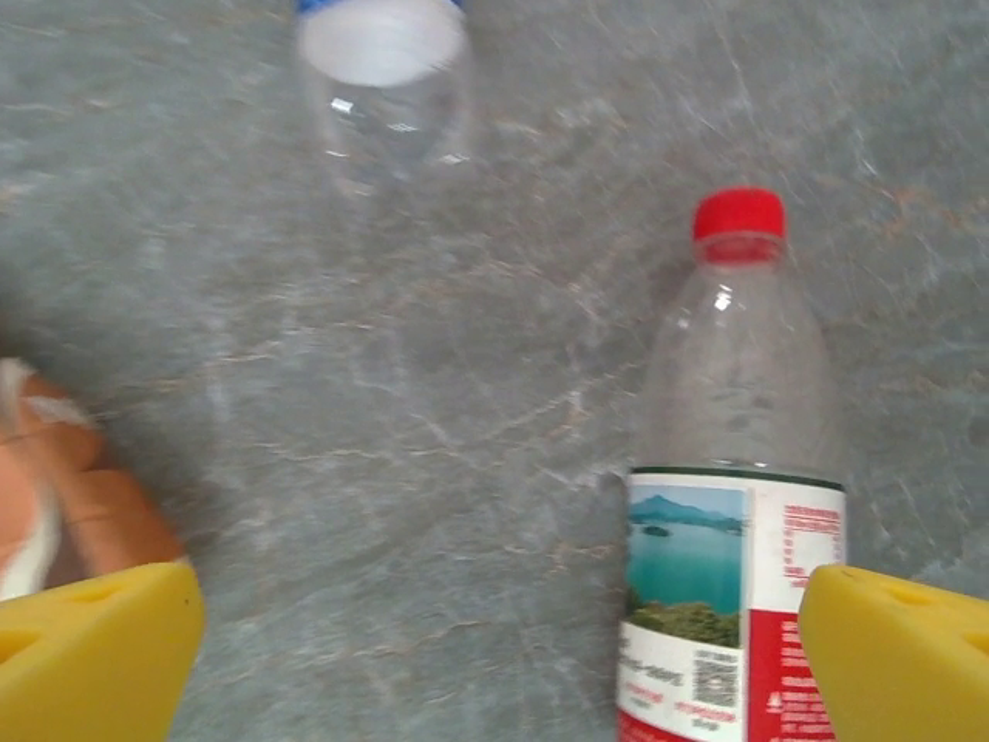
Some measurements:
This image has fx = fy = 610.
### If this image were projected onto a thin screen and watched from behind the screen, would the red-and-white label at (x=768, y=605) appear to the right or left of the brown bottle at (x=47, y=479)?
left

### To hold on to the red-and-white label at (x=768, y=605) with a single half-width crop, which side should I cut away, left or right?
left

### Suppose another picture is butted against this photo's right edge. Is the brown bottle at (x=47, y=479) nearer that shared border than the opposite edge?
no

